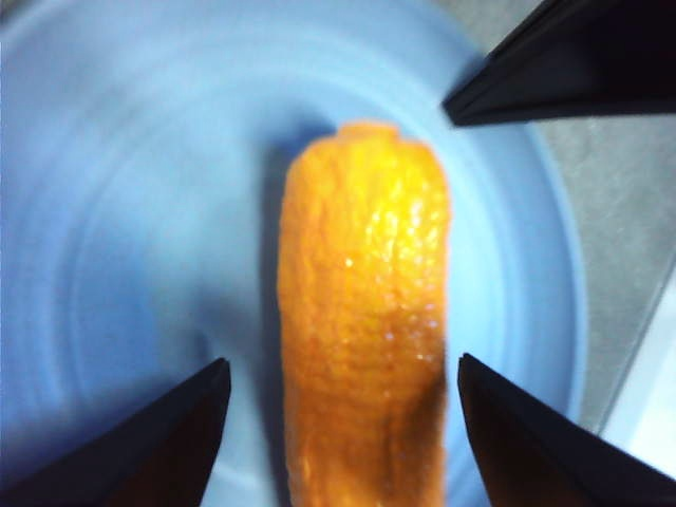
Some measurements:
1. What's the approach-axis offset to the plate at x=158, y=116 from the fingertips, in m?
0.033
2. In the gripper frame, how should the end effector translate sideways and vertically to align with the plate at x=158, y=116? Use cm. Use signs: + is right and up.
-5.3, 6.0
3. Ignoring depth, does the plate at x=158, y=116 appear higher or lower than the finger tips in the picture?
higher
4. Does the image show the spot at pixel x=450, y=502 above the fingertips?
no
